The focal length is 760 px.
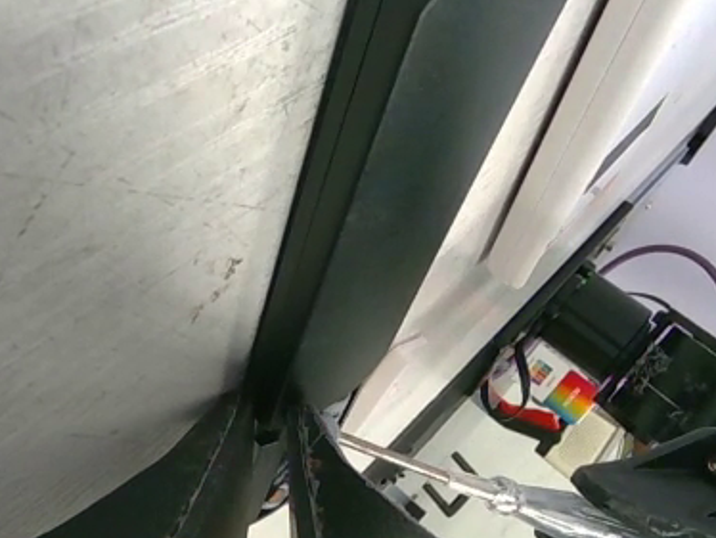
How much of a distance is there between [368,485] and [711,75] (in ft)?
1.534

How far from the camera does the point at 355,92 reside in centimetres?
9.6

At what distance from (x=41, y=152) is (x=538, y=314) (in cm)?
47.7

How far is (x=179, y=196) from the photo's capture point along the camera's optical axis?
0.087 meters

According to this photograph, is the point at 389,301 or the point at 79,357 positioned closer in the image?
the point at 79,357

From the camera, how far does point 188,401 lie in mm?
129

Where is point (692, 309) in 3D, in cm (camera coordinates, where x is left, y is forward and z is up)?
(-36.2, 84.8, -4.5)

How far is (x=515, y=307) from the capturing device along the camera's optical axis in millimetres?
454

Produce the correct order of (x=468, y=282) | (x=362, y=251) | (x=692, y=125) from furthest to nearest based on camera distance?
(x=692, y=125), (x=468, y=282), (x=362, y=251)

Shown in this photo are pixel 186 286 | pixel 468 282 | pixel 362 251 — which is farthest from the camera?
pixel 468 282

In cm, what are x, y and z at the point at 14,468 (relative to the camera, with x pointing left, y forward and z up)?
(4.5, 9.4, -2.6)

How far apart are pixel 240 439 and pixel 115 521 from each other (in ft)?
0.165

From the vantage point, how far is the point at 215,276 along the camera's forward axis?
107 millimetres

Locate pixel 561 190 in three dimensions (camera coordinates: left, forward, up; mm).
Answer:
(-57, 218, 22)

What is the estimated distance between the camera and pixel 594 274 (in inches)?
21.18

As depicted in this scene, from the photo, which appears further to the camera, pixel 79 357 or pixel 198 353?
pixel 198 353

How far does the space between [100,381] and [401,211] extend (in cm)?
5.4

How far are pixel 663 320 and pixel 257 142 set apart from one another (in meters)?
0.478

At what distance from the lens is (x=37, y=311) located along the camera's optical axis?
0.255 feet

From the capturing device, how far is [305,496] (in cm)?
9.2

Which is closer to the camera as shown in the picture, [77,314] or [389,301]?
[77,314]

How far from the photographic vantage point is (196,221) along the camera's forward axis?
93mm

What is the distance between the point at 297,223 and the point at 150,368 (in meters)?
0.031
